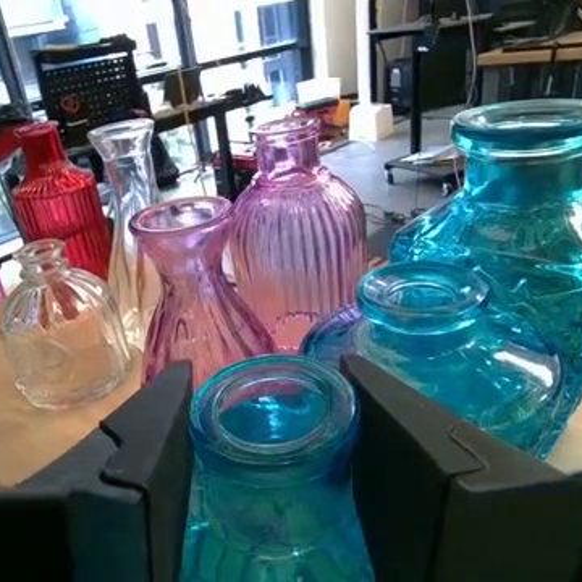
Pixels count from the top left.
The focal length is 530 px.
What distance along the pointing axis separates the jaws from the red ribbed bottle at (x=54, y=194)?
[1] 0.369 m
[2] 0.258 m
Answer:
2
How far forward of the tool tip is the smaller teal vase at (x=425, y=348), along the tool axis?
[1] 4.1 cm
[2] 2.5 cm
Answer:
2
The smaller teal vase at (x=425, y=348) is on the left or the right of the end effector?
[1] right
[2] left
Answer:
1
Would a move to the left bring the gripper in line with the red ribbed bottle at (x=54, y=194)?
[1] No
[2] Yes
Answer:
2
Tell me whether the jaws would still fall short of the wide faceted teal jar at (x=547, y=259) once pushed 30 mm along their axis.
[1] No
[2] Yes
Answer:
2
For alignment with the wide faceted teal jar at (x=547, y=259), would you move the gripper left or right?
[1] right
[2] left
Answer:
1
